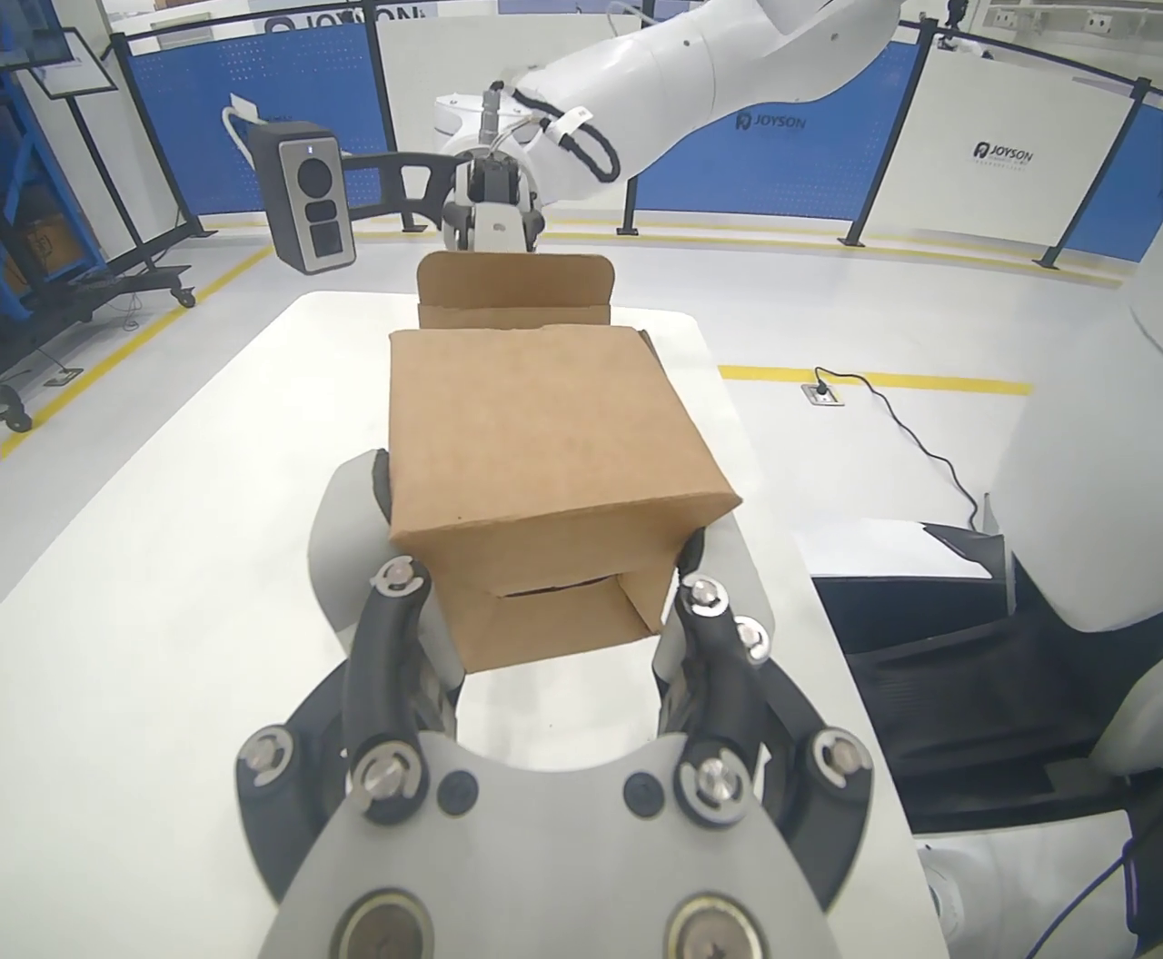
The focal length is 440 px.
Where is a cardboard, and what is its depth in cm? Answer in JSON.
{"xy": [555, 474], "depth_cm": 9.9}
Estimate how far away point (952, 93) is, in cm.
215.4
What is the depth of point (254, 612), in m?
0.29
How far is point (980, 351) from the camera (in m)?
1.82
